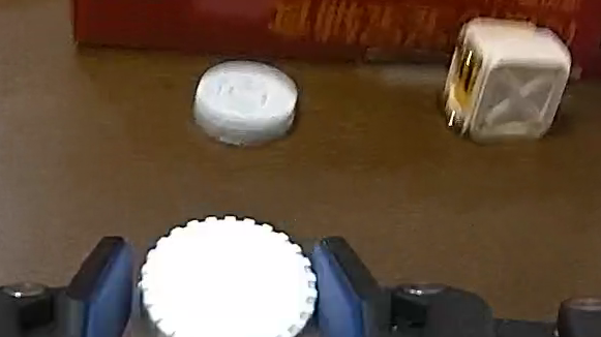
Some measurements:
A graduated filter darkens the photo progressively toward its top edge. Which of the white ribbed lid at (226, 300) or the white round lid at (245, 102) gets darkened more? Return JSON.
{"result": "the white round lid"}

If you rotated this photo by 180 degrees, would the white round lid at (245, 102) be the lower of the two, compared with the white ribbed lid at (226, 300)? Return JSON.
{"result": "yes"}

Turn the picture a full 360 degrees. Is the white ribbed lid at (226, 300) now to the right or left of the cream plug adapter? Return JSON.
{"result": "left"}

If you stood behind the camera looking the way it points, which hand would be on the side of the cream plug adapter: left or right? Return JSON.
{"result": "right"}

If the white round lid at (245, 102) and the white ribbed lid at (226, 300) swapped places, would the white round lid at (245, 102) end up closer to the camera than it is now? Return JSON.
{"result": "yes"}

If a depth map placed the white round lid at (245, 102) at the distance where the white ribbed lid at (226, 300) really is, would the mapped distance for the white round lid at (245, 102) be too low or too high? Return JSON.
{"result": "too low"}

